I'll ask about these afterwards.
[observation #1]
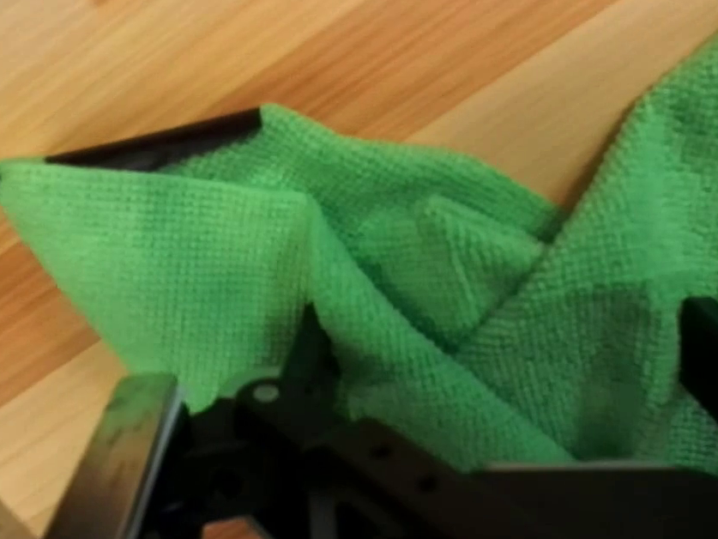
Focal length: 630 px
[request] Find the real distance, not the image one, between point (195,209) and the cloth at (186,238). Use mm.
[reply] 7
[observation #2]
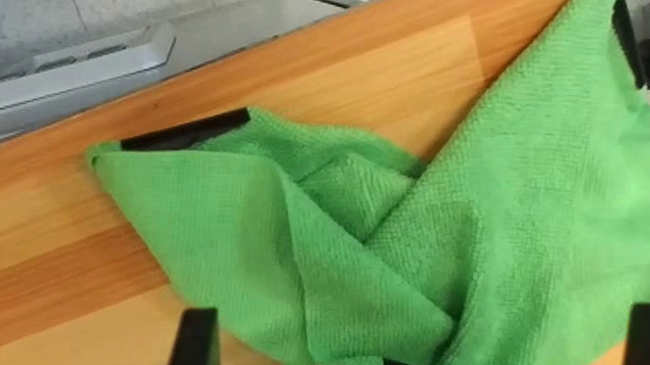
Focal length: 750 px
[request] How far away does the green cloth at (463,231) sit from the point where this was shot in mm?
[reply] 320
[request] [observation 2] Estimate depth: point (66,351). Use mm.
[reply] 322
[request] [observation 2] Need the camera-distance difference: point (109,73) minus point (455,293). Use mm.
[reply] 74
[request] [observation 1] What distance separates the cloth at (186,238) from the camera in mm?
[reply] 156
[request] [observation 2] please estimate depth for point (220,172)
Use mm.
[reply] 296
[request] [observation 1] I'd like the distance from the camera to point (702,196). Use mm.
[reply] 152
